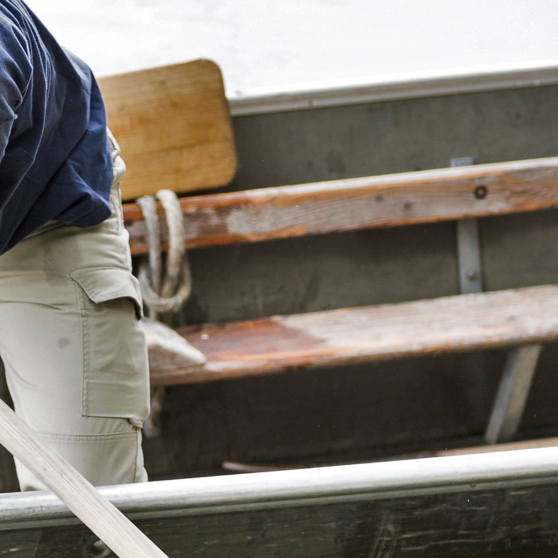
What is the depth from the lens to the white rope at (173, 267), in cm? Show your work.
Edge pixels: (157, 191), (173, 313)
Actual size parallel to the image plane ≈ 17.7 cm
Size in pixels = √((173 − 157)² + (313 − 191)²) = 123 px
Focal length ≈ 5220 px
Distance from the camera = focal length × actual size / size in pixels = 5220 × 17.7 / 123 = 751.2 cm
